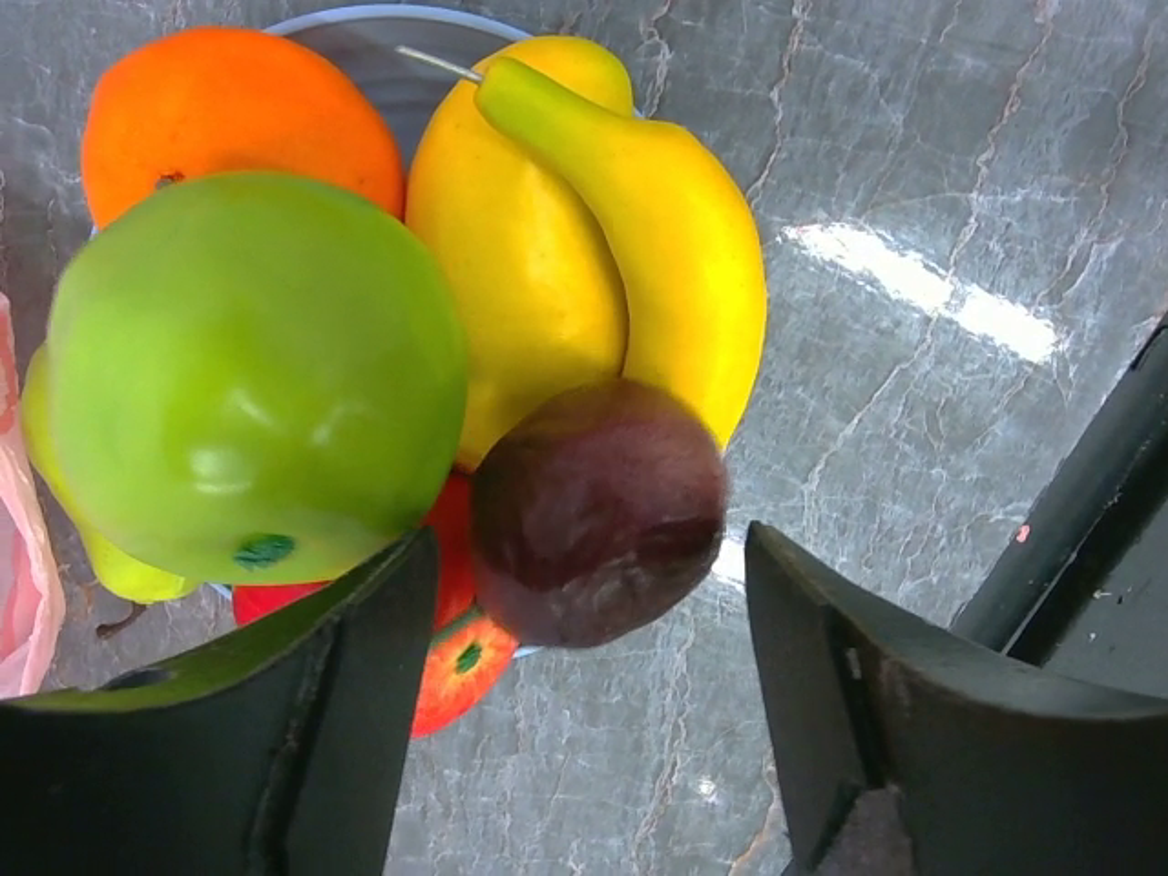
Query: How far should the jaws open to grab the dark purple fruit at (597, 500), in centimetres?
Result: approximately 5.3cm
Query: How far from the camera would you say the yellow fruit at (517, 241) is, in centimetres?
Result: approximately 16.9cm
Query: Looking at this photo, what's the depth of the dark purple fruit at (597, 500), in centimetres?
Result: approximately 13.8cm
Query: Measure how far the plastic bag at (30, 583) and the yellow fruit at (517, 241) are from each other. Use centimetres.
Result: approximately 14.3cm
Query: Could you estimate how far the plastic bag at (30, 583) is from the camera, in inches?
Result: approximately 6.7in
